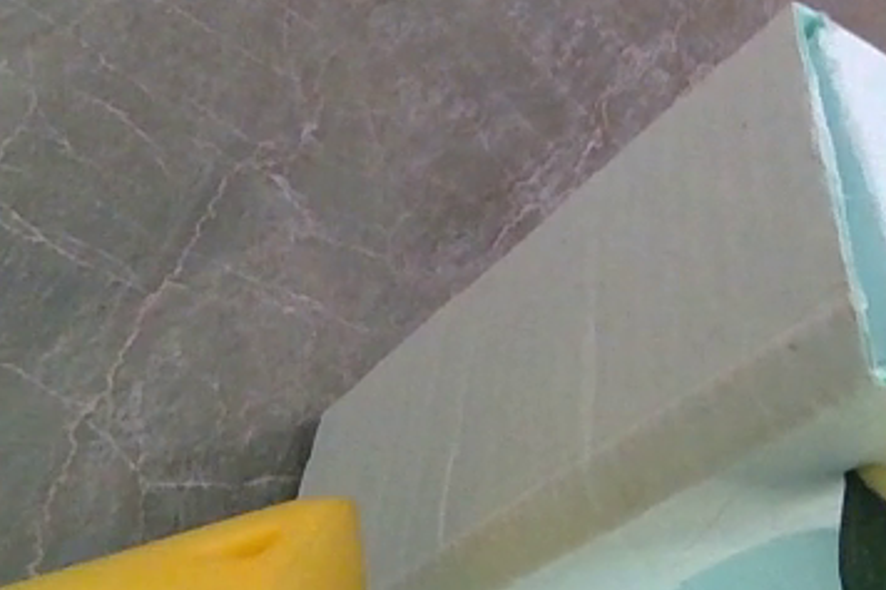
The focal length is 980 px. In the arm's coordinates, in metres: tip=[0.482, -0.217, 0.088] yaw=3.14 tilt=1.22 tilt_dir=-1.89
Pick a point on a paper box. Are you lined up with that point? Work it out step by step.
Paper box: pixel (825, 275)
Where the gripper would land, going straight down: (600, 516)
Offset right in the image ≈ -0.001 m
Offset up in the image ≈ 0.012 m
Image right, in the arm's axes = (cos(yaw), sin(yaw)) = (cos(3.14), sin(3.14)) = (-1.000, 0.002)
Image up, in the arm's axes = (-sin(yaw), cos(yaw)) = (-0.002, -1.000)
Move = offset right × image right + offset up × image up = -0.001 × (-1.000, 0.002) + 0.012 × (-0.002, -1.000) = (0.001, -0.012) m
Target = tip + move = (0.482, -0.217) + (0.001, -0.012) = (0.483, -0.229) m
Length of the move = √(0.001² + (-0.012)²) = 0.012 m
Lined up (within 0.02 m)? 0.012 < 0.02, so yes
